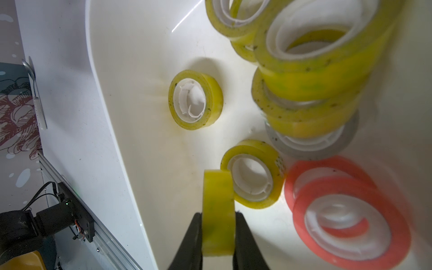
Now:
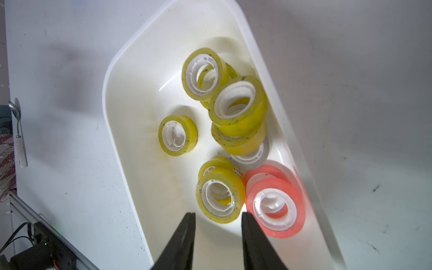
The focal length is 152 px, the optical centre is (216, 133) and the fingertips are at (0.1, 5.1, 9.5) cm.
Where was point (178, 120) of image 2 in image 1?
[196, 77]
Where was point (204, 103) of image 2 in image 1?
[238, 47]
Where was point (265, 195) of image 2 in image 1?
[329, 202]
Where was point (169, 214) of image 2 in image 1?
[182, 204]
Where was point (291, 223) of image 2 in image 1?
[373, 252]
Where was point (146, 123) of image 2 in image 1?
[153, 83]
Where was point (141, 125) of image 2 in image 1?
[146, 85]
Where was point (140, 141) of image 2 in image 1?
[144, 107]
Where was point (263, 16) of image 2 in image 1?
out of view
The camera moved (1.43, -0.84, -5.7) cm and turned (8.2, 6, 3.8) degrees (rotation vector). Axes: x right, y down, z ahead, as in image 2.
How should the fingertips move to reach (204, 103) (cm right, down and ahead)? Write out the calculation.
Same point in image 1: (238, 47)
Lens distortion: small
With the camera's turn undone = (238, 47) rotated by (-8.2, -6, -3.8) degrees = (216, 74)
Disparity in y = 74 − 103 = -29 px
Pixels from centre = 74 − 133 = -59 px
Depth = (focal length × move down − pixels from centre × move ahead) / disparity = (152 × (-0.84) − (-59) × (-5.7)) / (-29) = (-127.68 − 336.3) / (-29) = -463.98 / (-29) = 16.0 cm
Right of the camera ≈ -1.3 cm
Down from the camera ≈ -2.9 cm
Offset = (right, down, depth) − fingertips = (-1.3, -2.9, 16.0) − (0.1, 5.1, 9.5) = (-1.4, -8.0, 6.5) cm
Would closing now pinch that exact spot? no
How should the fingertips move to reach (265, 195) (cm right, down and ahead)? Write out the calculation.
Same point in image 1: (329, 202)
Lens distortion: small
With the camera's turn undone = (329, 202) rotated by (-8.2, -6, -3.8) degrees = (318, 217)
Disparity in x = 318 − 265 = 53 px
Pixels from centre = 318 − 216 = 102 px
Depth = (focal length × move right − pixels from centre × move ahead) / disparity = (152 × 1.43 − 102 × (-5.7)) / 53 = (217.36 − (-581.4)) / 53 = 798.76 / 53 = 15.1 cm
Right of the camera ≈ 4.9 cm
Down from the camera ≈ 5.8 cm
Offset = (right, down, depth) − fingertips = (4.9, 5.8, 15.1) − (0.1, 5.1, 9.5) = (4.8, 0.7, 5.6) cm
Would closing now pinch that exact spot? no
